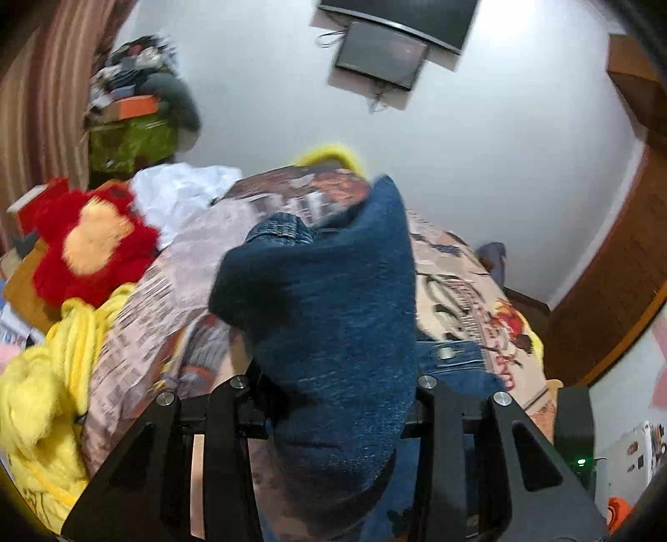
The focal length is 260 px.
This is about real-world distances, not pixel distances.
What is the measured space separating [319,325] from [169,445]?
59 mm

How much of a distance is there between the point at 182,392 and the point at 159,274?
0.616 feet

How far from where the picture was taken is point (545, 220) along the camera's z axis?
1.31 meters

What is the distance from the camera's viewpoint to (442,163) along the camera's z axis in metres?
1.25

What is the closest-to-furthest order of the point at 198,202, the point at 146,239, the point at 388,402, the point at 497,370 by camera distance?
the point at 388,402, the point at 497,370, the point at 146,239, the point at 198,202

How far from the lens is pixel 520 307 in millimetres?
1664

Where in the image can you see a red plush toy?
(91, 242)

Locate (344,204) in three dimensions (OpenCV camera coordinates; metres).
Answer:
(0.024, -0.149, 0.593)

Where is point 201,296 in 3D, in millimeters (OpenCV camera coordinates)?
(-199, 42, 348)

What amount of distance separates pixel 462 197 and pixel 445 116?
0.49 metres

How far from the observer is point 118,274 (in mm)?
331

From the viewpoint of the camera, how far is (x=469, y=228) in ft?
4.78

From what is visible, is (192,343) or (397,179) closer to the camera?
(192,343)

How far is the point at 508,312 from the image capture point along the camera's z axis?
1.636 ft

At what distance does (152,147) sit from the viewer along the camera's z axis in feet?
3.41

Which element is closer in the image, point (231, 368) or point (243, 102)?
point (231, 368)

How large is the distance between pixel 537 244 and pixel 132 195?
216.7 centimetres

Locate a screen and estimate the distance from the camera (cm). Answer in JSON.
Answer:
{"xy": [379, 54], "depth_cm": 88.8}

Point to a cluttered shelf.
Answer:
[129, 124]

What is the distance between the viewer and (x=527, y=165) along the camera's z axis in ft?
3.72
